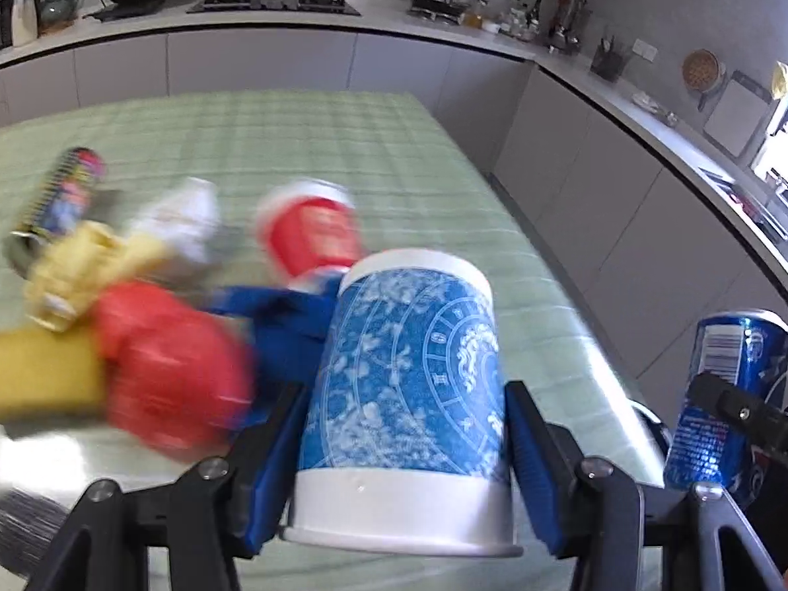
If this photo were converted to a disparity image with closer points shown lighter, which would be lighter, the blue-and-white paper cup @ (407, 398) or the red cup @ (316, 232)?
A) the red cup
B) the blue-and-white paper cup
B) the blue-and-white paper cup
Suppose a depth sensor read the red cup @ (316, 232) as exactly as far away as the blue-and-white paper cup @ (407, 398), and the reading for the blue-and-white paper cup @ (407, 398) was accurate. Was the reading for the red cup @ (316, 232) too high or too low?
A) too low
B) too high
A) too low
